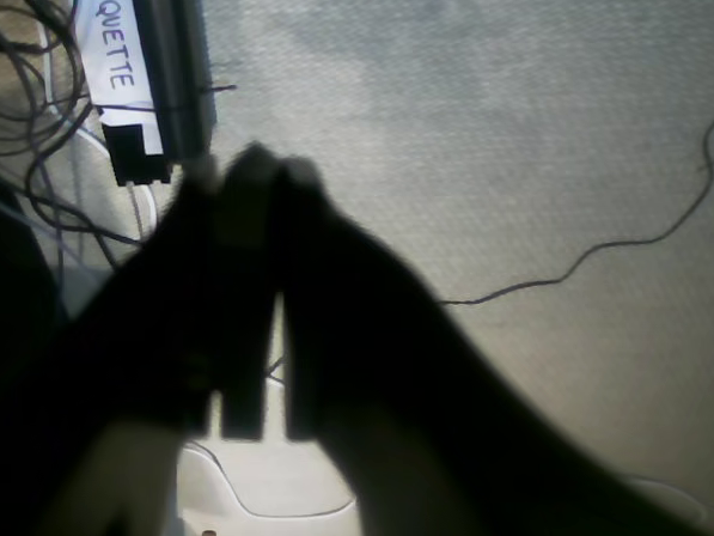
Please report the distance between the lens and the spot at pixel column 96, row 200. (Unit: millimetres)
730mm
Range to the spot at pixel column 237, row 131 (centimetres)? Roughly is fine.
71cm
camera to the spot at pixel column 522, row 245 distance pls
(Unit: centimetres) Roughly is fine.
87cm
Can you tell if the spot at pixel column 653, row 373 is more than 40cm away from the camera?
Yes
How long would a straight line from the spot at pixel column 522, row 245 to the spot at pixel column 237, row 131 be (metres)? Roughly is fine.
0.39m
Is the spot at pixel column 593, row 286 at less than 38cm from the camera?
No
